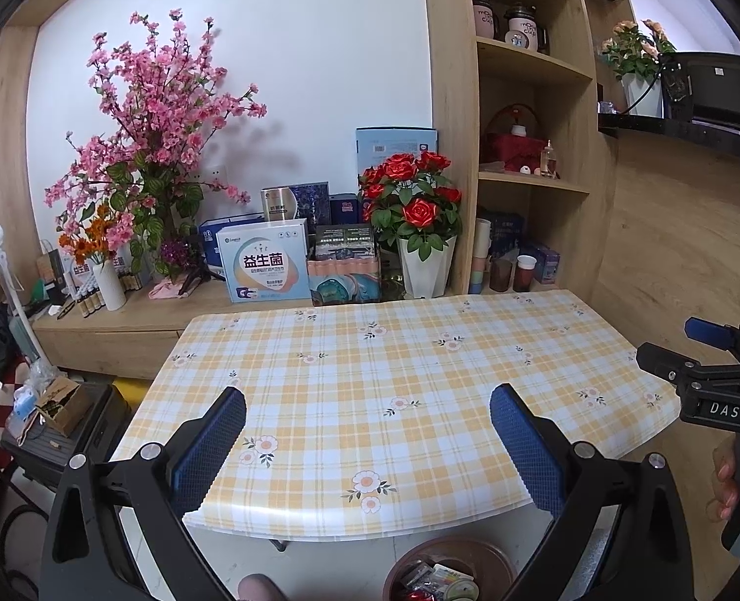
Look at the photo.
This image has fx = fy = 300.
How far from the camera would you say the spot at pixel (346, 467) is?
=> 0.402 m
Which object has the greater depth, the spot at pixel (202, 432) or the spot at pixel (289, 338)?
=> the spot at pixel (289, 338)
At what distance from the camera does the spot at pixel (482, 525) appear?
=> 0.664 m
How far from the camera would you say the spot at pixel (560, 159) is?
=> 0.814 m
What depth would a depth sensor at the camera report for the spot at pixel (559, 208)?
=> 0.888 m
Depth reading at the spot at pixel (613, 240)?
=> 0.757 m
